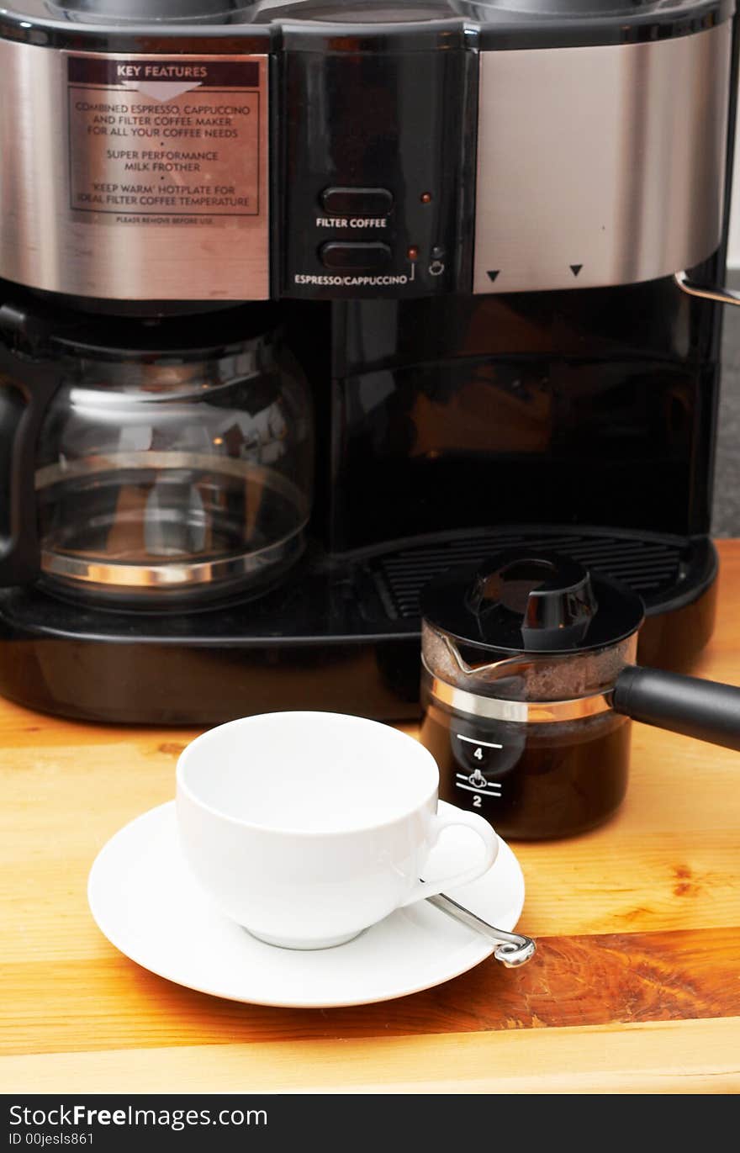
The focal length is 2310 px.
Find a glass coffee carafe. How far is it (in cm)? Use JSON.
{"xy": [174, 462], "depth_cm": 95.9}
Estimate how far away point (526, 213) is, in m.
0.878
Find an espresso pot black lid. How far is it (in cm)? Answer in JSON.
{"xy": [531, 605], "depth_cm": 84.1}
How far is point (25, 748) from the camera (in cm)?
93.3
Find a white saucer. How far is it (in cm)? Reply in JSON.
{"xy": [274, 975], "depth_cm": 77.3}
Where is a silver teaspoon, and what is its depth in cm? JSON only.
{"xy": [505, 941], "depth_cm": 78.1}
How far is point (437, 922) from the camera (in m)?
0.802
